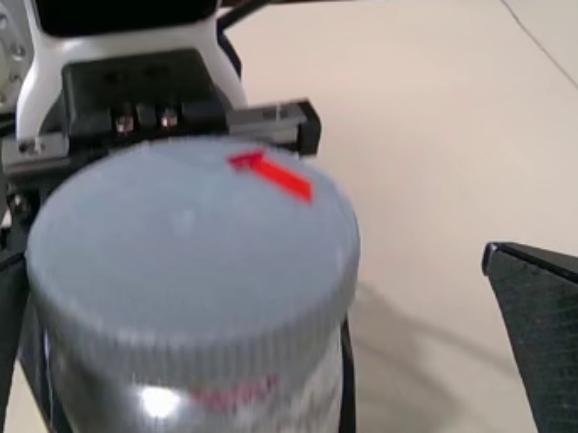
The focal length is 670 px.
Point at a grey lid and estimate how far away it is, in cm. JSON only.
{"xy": [182, 273], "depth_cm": 8.6}
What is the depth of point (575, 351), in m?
0.079
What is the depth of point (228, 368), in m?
0.079
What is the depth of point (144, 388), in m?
0.082
